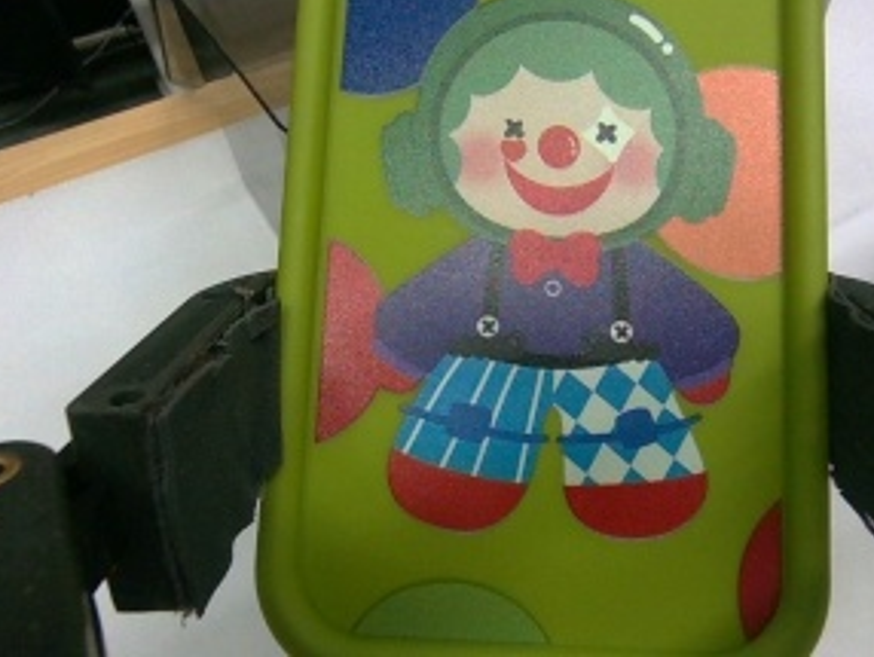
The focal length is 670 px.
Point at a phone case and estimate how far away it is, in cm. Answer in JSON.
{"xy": [545, 496], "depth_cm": 8.8}
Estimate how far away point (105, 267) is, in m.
0.297
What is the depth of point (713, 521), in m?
0.088
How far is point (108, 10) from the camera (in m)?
1.407
